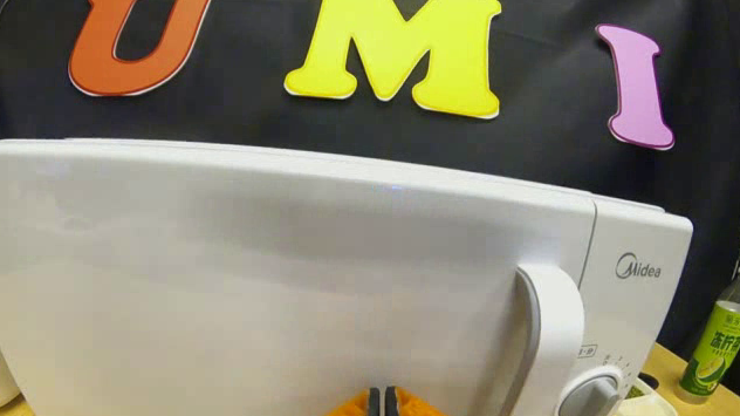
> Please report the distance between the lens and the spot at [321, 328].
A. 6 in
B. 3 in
A
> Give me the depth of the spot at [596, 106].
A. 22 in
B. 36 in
A
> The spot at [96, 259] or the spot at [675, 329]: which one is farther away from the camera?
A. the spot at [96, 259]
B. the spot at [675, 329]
B
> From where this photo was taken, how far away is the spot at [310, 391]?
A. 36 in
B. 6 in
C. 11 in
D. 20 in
B
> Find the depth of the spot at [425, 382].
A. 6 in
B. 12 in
A
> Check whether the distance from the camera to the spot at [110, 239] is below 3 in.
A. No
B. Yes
A
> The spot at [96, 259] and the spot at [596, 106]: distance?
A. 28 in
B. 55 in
A
